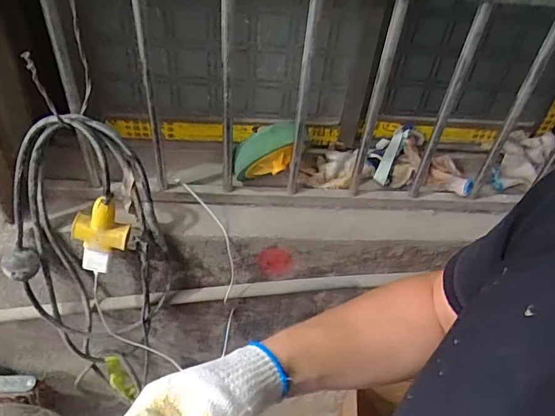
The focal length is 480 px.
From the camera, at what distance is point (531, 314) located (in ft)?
0.846

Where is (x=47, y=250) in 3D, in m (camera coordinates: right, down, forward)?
(-0.397, 0.073, 0.834)

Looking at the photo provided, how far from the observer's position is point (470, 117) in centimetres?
98.3

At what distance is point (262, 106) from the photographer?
3.080 ft

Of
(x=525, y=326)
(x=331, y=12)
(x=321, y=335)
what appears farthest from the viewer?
(x=331, y=12)

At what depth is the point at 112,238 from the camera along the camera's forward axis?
77.2cm

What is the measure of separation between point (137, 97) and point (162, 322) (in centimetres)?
48.2

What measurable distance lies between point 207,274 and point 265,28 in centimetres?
45.8

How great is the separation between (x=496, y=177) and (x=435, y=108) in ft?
0.614

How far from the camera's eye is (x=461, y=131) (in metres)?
0.993

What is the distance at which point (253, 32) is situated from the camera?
2.628ft

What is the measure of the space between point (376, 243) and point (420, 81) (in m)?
0.322

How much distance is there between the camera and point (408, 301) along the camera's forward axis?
18.05 inches

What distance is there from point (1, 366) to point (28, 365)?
2.37 inches

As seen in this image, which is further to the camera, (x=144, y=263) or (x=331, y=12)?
(x=144, y=263)

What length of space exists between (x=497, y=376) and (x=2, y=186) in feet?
2.484

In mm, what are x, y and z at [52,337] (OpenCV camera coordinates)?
(-500, 287, 1071)

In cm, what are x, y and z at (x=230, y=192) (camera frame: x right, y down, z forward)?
(-8.4, -2.9, 86.8)

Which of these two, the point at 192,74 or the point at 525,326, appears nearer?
the point at 525,326

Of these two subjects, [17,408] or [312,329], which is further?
[17,408]

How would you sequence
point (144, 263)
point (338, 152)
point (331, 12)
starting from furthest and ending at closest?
point (338, 152) → point (144, 263) → point (331, 12)

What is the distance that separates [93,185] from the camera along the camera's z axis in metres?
0.858

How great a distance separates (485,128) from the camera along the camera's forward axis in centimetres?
100.3
